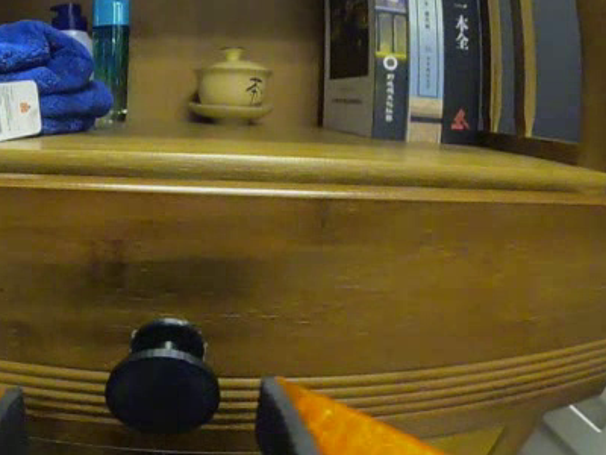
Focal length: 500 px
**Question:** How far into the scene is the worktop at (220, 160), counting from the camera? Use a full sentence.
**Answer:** The distance between the camera and the worktop at (220, 160) comes out to 0.234 m.

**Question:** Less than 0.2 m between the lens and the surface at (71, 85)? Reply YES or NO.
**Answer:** NO

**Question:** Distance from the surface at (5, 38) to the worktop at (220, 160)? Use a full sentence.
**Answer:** The worktop at (220, 160) and the surface at (5, 38) are 0.178 m apart.

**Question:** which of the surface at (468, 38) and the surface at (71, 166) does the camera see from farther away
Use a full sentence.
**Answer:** Comparing the surface at (468, 38) with the surface at (71, 166), the object at greater depth is the surface at (468, 38).

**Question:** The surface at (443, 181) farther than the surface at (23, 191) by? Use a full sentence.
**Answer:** Relative to the surface at (23, 191), the surface at (443, 181) is further back by 0.096 m.

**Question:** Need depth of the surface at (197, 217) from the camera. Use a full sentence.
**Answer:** The surface at (197, 217) lies at roughly 0.170 m from the camera.

